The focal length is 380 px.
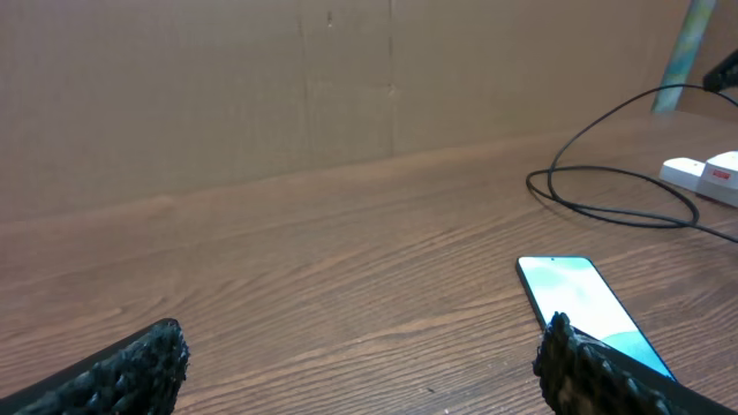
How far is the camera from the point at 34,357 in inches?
12.13

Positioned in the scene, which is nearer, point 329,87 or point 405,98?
point 329,87

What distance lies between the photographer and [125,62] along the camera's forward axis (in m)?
0.462

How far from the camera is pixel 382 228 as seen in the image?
1.532 feet

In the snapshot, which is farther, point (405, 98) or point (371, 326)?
point (405, 98)

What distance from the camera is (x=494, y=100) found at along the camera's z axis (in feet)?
2.235

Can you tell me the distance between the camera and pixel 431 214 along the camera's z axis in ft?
1.613

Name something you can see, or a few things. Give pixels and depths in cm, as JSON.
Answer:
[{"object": "plain brown cardboard wall", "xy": [231, 93], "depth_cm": 52.2}]

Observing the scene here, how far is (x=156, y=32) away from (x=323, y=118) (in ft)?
0.794

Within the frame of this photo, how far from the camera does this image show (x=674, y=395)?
61 millimetres

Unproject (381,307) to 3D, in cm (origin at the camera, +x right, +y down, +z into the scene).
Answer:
(1.0, 9.1, 34.8)

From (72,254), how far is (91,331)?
158mm

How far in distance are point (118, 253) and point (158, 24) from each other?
0.281 m

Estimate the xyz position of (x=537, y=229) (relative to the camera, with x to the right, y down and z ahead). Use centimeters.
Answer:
(20.4, 2.6, 45.4)

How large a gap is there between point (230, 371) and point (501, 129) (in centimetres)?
62.3

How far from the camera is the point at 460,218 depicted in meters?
0.481

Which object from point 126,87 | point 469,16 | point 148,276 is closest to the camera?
point 148,276

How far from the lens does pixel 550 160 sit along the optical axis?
2.087ft
